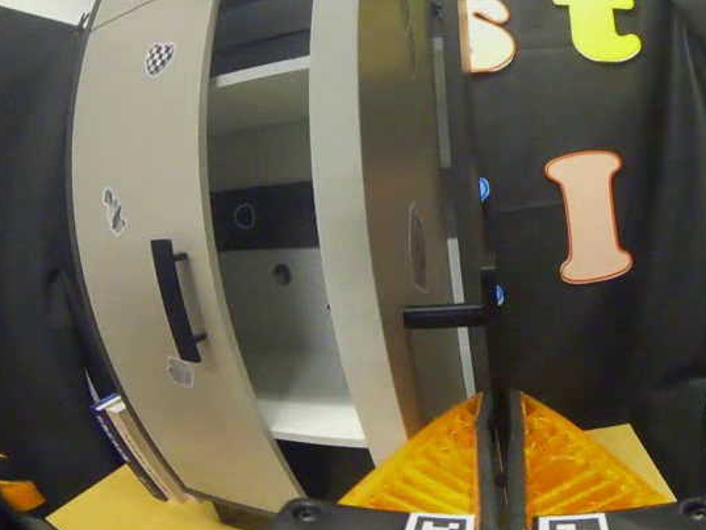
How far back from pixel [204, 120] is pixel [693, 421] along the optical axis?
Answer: 28.3 cm.
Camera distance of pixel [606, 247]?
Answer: 71.5 cm.
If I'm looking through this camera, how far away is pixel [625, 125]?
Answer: 67.8 cm.
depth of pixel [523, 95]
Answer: 73.5 cm.
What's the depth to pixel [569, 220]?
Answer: 73.5 cm.
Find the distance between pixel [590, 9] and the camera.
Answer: 66.9 cm.
